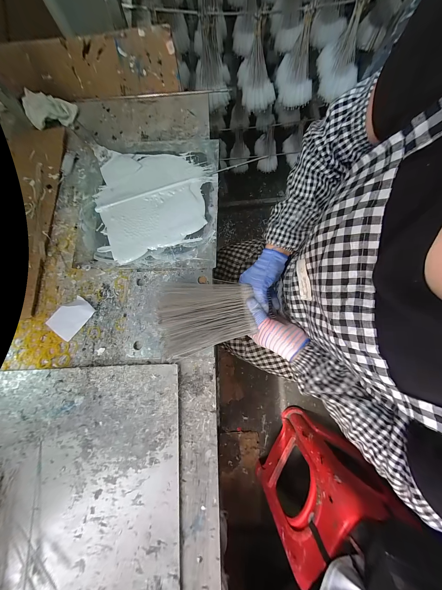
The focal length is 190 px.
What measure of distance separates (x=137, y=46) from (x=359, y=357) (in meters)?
0.764

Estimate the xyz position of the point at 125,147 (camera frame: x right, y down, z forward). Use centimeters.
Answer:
(-24.7, -38.3, 49.8)

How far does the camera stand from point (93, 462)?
36.6cm

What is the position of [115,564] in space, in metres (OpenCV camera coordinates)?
(-0.183, 0.465, 0.332)

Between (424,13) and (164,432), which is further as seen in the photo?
(164,432)

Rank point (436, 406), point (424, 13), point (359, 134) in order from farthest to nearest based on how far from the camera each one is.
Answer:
point (359, 134) > point (424, 13) > point (436, 406)

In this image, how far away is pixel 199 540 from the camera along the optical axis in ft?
1.140

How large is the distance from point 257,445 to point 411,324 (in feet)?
3.568

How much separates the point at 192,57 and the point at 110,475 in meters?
1.342

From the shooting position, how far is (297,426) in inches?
33.56

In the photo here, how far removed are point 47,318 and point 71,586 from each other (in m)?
0.472

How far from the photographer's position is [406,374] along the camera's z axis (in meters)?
0.170

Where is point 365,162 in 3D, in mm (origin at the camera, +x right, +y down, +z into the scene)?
(153, -140, 203)

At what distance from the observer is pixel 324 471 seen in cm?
62.5

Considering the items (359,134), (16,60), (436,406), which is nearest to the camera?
(436,406)

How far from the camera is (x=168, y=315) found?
38.5 cm

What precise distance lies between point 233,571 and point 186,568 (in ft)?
2.343

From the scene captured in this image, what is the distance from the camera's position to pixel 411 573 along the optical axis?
0.369 metres

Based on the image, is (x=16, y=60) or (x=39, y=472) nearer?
(x=39, y=472)

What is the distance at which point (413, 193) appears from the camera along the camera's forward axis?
159 millimetres

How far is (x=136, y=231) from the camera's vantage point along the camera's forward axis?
45.4 centimetres

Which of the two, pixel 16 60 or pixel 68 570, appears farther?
pixel 16 60

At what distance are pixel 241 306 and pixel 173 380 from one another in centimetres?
20.7
